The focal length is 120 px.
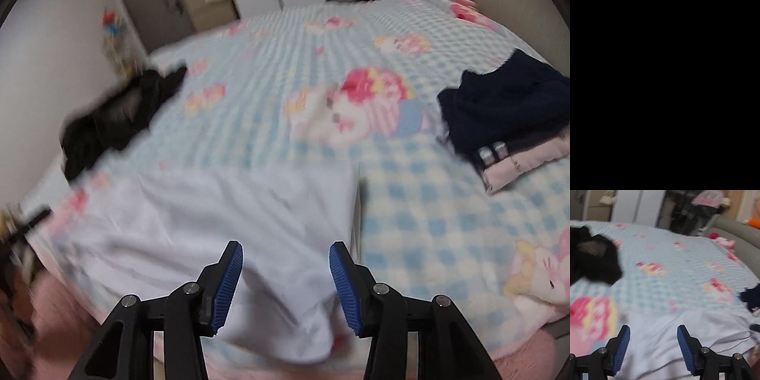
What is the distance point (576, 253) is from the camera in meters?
0.26

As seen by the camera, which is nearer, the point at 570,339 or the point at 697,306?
the point at 570,339

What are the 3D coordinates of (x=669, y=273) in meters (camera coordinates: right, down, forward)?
(0.018, -0.048, 0.478)

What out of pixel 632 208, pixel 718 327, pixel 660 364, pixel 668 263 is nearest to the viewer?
pixel 660 364

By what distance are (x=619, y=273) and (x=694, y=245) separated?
901 millimetres

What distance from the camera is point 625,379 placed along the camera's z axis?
12.8cm

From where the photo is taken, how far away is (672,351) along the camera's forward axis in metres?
0.19

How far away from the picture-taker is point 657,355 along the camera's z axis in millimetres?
176

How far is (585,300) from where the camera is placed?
222 millimetres

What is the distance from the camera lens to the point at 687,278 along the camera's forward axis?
0.49 metres

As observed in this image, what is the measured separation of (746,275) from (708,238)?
61.4cm

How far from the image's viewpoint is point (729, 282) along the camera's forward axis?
2.165ft

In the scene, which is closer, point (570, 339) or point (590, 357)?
point (590, 357)

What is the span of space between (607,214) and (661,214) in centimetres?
96.2

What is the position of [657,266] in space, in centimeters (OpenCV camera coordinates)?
(-3.0, -7.8, 49.7)

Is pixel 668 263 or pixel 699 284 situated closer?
pixel 699 284

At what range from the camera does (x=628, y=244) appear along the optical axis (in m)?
0.67

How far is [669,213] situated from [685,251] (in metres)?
1.47

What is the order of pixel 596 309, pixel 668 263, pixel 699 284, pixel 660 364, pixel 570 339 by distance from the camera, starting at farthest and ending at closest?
pixel 668 263 → pixel 699 284 → pixel 596 309 → pixel 660 364 → pixel 570 339

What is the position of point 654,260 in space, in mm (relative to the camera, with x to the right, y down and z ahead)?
(-48, -122, 565)

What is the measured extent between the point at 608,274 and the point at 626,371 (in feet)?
0.84

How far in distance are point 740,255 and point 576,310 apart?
4.230ft

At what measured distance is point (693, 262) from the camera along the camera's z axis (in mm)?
714
